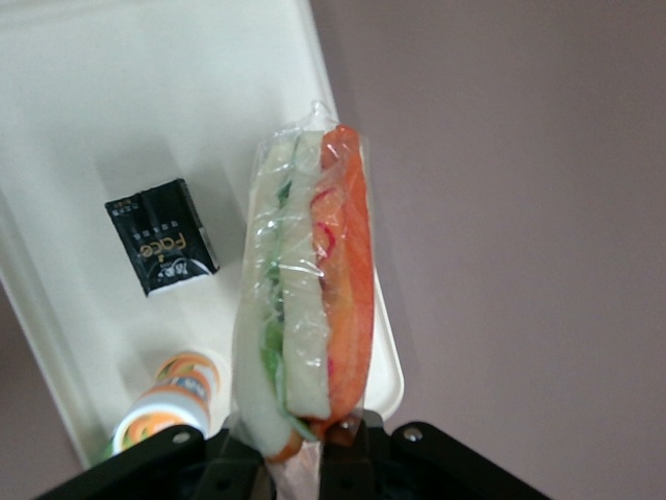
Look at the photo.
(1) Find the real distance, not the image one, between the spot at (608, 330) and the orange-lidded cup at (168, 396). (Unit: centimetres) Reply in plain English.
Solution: I get 38.7 centimetres.
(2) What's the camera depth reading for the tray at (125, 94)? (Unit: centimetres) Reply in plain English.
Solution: Close to 28.7 centimetres.
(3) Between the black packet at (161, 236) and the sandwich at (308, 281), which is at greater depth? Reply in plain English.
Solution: Probably the black packet.
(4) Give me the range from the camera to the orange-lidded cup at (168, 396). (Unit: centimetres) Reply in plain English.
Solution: 25.4 centimetres.
